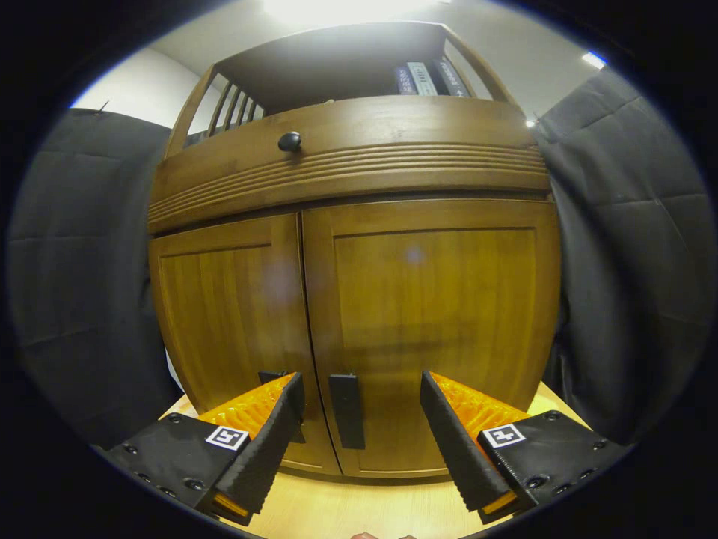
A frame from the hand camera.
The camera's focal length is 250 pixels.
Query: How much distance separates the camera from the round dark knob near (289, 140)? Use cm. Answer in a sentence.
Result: The range from the camera to the round dark knob near (289, 140) is 21.6 cm.
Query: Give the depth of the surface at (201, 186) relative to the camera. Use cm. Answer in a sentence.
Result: The distance between the lens and the surface at (201, 186) is 25.3 cm.
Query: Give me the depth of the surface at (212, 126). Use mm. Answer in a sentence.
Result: The camera sees the surface at (212, 126) at a depth of 384 mm.
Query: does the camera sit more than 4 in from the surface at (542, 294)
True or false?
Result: true
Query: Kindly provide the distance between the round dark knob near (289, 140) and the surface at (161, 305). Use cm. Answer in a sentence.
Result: The Euclidean distance from the round dark knob near (289, 140) to the surface at (161, 305) measures 32.4 cm.
